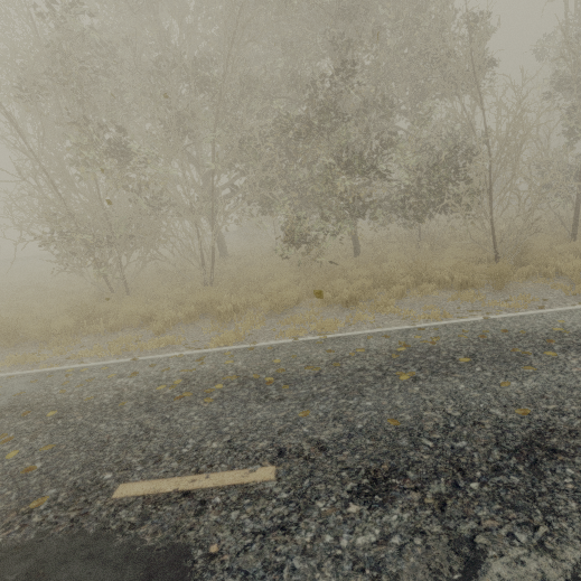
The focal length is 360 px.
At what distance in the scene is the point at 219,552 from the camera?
2623mm

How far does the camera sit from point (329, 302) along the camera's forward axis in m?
9.34

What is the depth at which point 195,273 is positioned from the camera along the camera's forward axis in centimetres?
1557

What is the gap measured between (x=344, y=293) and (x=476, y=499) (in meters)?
6.57

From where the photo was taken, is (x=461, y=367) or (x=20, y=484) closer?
(x=20, y=484)

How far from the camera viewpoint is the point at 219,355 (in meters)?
6.57

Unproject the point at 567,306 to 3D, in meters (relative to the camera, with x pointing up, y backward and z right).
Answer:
(-0.33, -6.87, 5.65)

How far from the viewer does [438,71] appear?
40.9ft

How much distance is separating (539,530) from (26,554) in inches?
153

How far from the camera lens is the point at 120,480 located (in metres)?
3.56

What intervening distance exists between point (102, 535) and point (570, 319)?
7.14 m

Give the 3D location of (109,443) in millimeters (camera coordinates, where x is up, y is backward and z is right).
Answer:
(-1774, -4222, -2063)

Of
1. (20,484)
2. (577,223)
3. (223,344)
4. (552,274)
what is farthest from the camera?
(577,223)

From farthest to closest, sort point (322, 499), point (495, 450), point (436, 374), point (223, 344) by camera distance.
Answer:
point (223, 344)
point (436, 374)
point (495, 450)
point (322, 499)

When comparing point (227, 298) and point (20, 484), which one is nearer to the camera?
point (20, 484)

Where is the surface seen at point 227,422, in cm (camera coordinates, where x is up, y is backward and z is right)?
(-158, -426, -73)

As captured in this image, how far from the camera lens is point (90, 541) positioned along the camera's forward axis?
2927 mm

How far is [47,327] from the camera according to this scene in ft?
31.5

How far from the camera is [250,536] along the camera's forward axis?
106 inches

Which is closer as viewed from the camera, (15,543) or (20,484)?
(15,543)

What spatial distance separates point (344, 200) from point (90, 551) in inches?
437

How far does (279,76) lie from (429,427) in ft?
47.5

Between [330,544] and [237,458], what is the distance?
1.36 m
